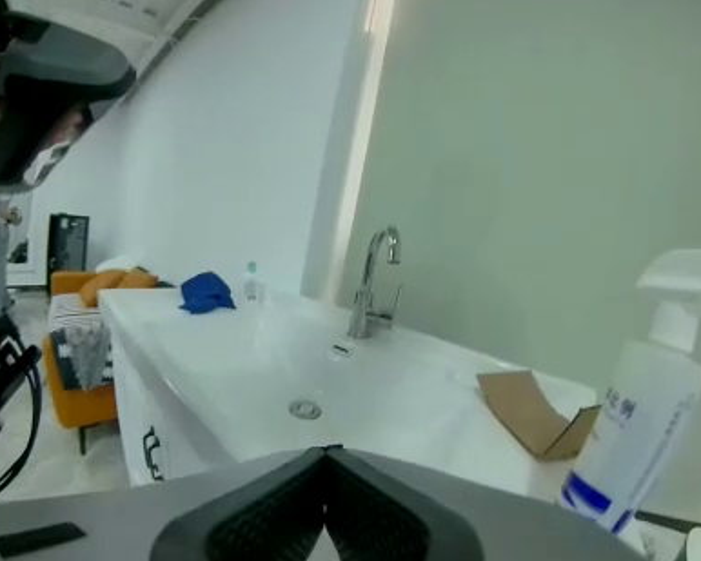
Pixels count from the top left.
Prompt: Does the camera see the spot at pixel 149,445 from a shorter distance than the spot at 238,265? Return a boolean.
Response: true

Prompt: Is the spot at 365,300 farther from the camera than the spot at 89,191, or is it the other way around? Use a full sentence.
Response: Between the spot at 365,300 and the spot at 89,191, the more distant from the lens is the spot at 89,191.

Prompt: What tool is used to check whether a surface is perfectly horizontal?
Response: A spirit level

Prompt: What's the range from the camera to the spot at 460,353 (cm)? Use a full sentence.
Response: The estimated depth of the spot at 460,353 from the camera is 55.5 cm.

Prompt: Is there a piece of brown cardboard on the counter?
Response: Yes, there is.

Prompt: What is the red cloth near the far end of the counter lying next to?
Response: The cloth is blue, not red, and it lies near a small clear bottle.

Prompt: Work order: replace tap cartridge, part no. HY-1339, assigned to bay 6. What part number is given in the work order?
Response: The part number is HY-1339.

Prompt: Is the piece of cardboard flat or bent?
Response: Bent

Prompt: Quick check: how far is the spot at pixel 149,445 from the spot at 238,265 (cm)? Use a full sentence.
Response: In the real scene, the spot at pixel 149,445 and the spot at 238,265 are separated by 74.9 cm, point to point.

